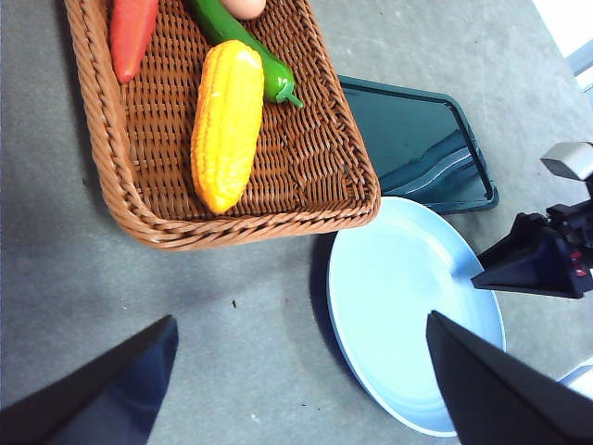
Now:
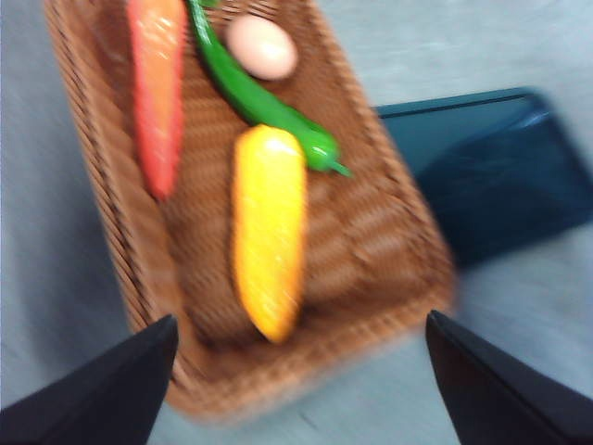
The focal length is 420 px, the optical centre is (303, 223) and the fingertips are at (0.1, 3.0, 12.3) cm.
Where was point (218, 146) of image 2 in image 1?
[185, 59]
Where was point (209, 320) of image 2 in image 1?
[158, 202]
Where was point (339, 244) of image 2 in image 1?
[283, 168]
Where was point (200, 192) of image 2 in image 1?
[164, 92]
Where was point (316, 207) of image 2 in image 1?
[267, 133]
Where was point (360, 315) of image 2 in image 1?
[303, 212]
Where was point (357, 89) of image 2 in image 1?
[318, 39]
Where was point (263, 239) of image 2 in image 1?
[226, 129]
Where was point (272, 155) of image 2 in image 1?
[241, 64]
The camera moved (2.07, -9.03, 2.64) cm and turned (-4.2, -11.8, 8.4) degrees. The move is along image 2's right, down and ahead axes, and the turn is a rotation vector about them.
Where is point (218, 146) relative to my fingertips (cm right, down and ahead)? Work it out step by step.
Same point in image 1: (185, 59)
Lens distortion: small
Without the rotation = (185, 59) rotated by (4.2, 11.8, -8.4) degrees = (248, 43)
Disparity in y = 43 − 146 = -103 px
Pixels from centre = 43 − 223 = -180 px
Depth = (focal length × move down − pixels from centre × move ahead) ÷ disparity = (420 × (-9.03) − (-180) × 2.64) ÷ (-103) = (-3792.6 − (-475.2)) ÷ (-103) = -3317.4 ÷ (-103) = 32.2 cm
Right of the camera = (x − centre x) × depth ÷ focal length = (218 − 303) × 32.2 ÷ 420 = -6.5 cm
Down from the camera = (y − centre y) × depth ÷ focal length = (146 − 223) × 32.2 ÷ 420 = -5.9 cm
Offset = (right, down, depth) − fingertips = (-6.5, -5.9, 32.2) − (0.1, 3.0, 12.3) = (-6.6, -8.9, 19.9) cm
Between the fingers? no
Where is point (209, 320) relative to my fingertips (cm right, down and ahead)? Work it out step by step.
Same point in image 1: (158, 202)
Lens distortion: small
Without the rotation = (158, 202) rotated by (4.2, 11.8, -8.4) degrees = (245, 187)
Disparity in y = 187 − 320 = -133 px
Pixels from centre = 187 − 223 = -36 px
Depth = (focal length × move down − pixels from centre × move ahead) ÷ disparity = (420 × (-9.03) − (-36) × 2.64) ÷ (-133) = (-3792.6 − (-95.04)) ÷ (-133) = -3697.56 ÷ (-133) = 27.8 cm
Right of the camera = (x − centre x) × depth ÷ focal length = (209 − 303) × 27.8 ÷ 420 = -6.2 cm
Down from the camera = (y − centre y) × depth ÷ focal length = (320 − 223) × 27.8 ÷ 420 = 6.4 cm
Offset = (right, down, depth) − fingertips = (-6.2, 6.4, 27.8) − (0.1, 3.0, 12.3) = (-6.3, 3.4, 15.5) cm
Between the fingers? no
